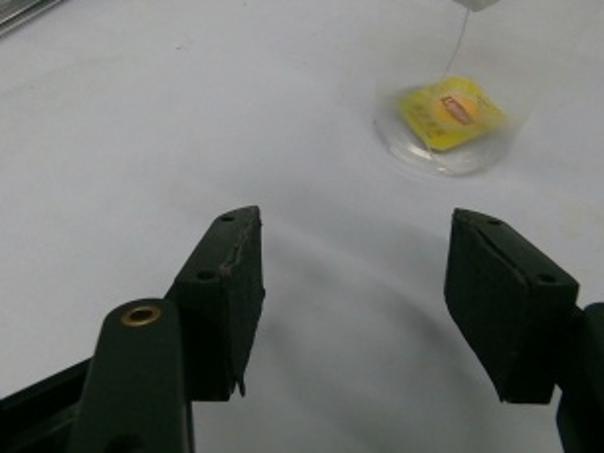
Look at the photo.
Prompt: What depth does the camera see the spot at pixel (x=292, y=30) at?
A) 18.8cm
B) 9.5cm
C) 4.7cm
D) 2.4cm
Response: A

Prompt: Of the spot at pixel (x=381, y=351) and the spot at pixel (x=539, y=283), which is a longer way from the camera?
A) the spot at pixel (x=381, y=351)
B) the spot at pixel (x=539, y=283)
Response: A

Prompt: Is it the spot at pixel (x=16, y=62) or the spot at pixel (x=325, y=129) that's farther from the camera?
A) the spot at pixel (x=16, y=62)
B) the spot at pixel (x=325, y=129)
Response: A

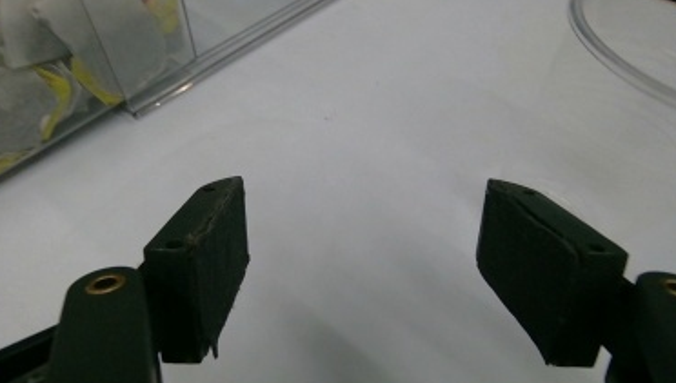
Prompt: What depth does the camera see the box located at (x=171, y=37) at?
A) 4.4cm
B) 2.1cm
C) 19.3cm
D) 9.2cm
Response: C

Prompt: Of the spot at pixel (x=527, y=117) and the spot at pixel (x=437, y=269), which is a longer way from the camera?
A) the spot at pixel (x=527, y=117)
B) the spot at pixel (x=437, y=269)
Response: A

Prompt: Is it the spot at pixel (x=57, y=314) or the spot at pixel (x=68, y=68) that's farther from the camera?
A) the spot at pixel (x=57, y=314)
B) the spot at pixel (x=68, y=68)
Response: B

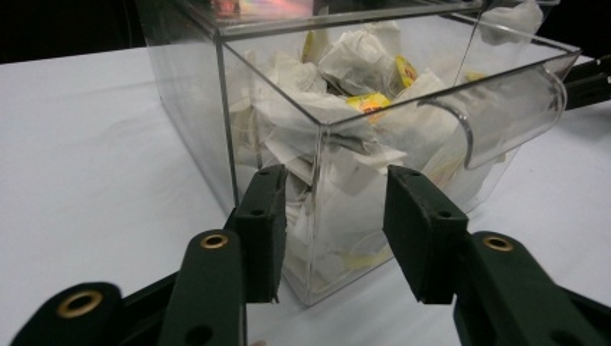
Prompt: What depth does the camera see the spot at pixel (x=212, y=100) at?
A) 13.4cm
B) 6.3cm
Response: A

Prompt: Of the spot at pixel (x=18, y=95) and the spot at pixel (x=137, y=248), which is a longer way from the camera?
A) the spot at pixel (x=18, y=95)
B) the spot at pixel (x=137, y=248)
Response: A

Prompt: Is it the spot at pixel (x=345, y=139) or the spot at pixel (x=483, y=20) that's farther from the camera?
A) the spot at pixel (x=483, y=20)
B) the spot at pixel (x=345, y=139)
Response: A

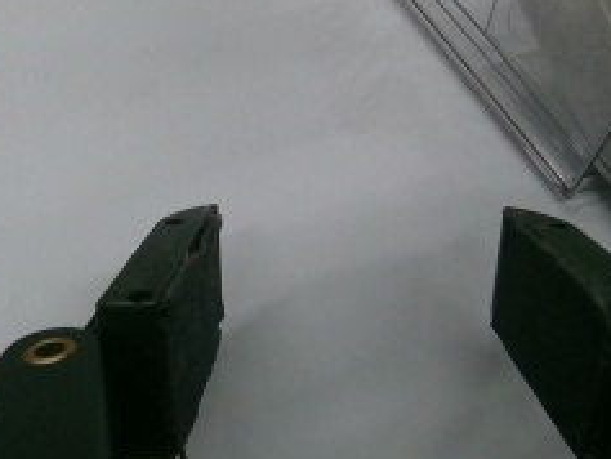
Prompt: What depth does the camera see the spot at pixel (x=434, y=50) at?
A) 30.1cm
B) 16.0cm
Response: B

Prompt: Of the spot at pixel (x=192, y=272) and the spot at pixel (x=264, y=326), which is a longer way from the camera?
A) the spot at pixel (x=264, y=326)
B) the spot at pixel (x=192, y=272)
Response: A

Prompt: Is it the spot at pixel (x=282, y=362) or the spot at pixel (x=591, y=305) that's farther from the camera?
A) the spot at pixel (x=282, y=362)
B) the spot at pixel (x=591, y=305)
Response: A

